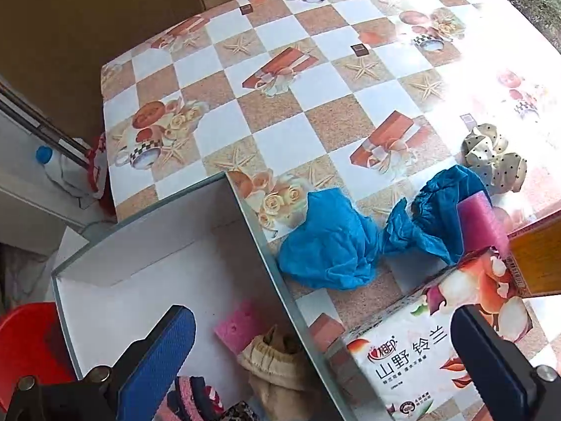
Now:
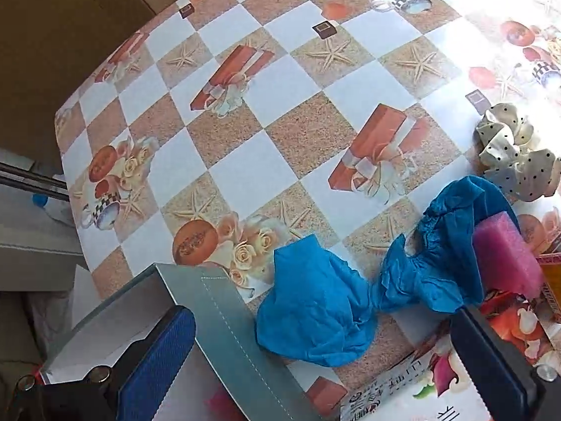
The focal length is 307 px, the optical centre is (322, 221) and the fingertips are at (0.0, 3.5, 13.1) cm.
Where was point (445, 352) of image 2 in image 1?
[435, 285]
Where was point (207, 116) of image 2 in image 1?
[257, 94]
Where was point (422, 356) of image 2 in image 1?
[415, 293]
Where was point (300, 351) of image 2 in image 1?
[319, 271]
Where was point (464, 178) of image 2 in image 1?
[453, 167]
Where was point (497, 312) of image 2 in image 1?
[474, 256]
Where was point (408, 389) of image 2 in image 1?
[405, 309]
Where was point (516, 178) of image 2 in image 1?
[492, 174]
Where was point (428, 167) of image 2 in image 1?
[425, 160]
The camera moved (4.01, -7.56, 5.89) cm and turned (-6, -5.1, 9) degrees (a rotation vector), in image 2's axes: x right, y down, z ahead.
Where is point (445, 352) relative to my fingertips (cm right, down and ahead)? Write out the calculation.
Same point in image 1: (435, 285)
Lens distortion: too large to triangulate
Depth by eye ≈ 17.9 cm
Right of the camera ≈ 8.2 cm
Down from the camera ≈ 8.7 cm
Offset = (right, down, depth) - fingertips = (8.2, 8.7, 17.9) - (0.0, 3.5, 13.1) = (8.2, 5.2, 4.8) cm
Would the fingertips close on that exact spot? no
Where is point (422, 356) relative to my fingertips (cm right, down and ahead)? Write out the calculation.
Same point in image 1: (415, 293)
Lens distortion: too large to triangulate
Depth by eye ≈ 19.7 cm
Right of the camera ≈ 7.3 cm
Down from the camera ≈ 9.7 cm
Offset = (right, down, depth) - fingertips = (7.3, 9.7, 19.7) - (0.0, 3.5, 13.1) = (7.3, 6.2, 6.6) cm
Would the fingertips close on that exact spot? no
